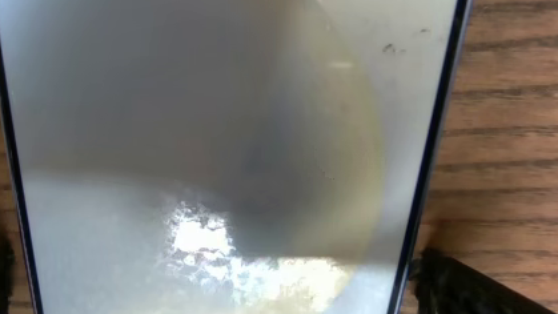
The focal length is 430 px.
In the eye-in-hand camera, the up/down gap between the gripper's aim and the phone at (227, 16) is 0.06 metres up.
